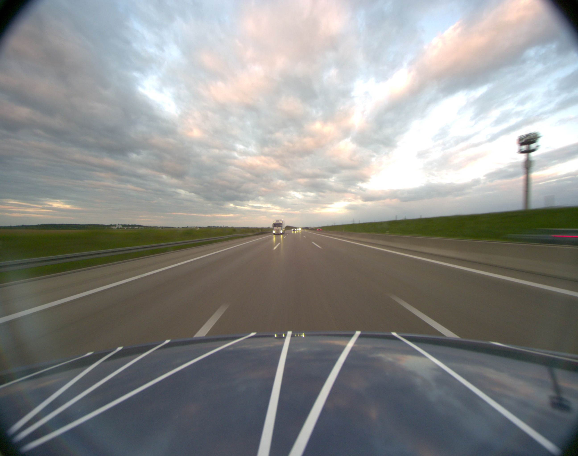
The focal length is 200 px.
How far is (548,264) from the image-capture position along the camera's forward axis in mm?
5574

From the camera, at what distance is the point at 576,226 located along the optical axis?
21.6 meters

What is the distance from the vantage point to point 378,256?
10963mm

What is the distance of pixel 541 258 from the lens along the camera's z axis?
5.75m

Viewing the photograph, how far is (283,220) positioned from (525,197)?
287ft

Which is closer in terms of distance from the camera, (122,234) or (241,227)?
(122,234)

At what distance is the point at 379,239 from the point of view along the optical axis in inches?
648

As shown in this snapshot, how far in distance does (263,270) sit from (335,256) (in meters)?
4.87

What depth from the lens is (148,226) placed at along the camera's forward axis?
17.6 m

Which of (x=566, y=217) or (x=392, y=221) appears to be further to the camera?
(x=392, y=221)

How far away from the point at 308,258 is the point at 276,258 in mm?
1785

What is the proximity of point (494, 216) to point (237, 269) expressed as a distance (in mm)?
43598

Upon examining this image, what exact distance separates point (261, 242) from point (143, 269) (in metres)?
15.8

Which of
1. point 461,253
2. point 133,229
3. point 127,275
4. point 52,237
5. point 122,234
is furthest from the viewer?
point 133,229

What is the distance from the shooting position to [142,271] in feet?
28.2

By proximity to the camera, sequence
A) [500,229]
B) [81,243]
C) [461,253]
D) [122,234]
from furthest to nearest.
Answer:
[500,229] > [122,234] > [81,243] > [461,253]

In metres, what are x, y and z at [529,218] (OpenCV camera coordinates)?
(32.14, -1.54, 27.20)

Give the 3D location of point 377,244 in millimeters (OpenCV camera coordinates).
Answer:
(7117, 1131, 16578)

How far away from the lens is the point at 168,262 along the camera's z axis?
10952mm

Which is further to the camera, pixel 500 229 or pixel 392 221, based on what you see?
pixel 392 221

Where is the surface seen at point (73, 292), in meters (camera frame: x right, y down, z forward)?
(-6.23, 1.78, 5.84)

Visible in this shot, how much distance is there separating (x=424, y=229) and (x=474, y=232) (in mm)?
13381

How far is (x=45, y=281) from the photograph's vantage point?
23.2 feet
